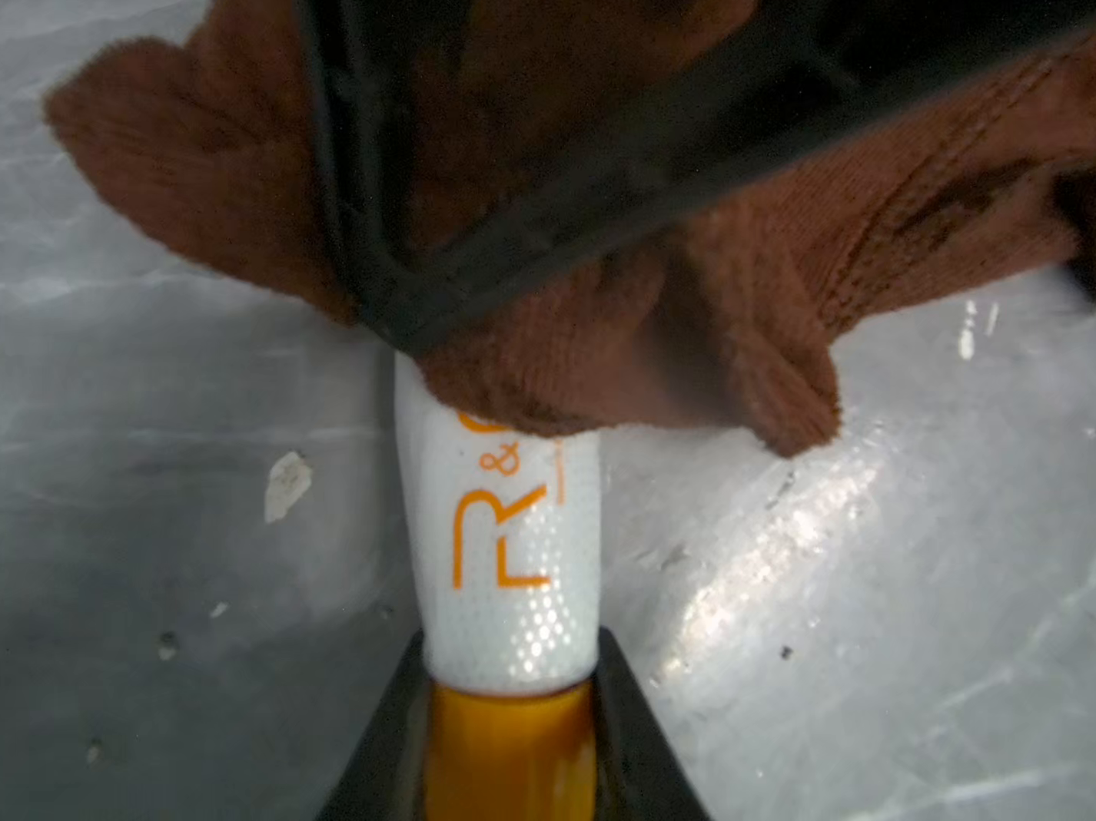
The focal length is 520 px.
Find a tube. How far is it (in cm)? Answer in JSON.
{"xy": [502, 492], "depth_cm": 8.4}
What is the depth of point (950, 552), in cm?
10.6
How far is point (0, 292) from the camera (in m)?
0.114
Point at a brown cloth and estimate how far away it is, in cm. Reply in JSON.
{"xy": [1086, 157], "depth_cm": 10.3}
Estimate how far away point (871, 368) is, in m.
0.112
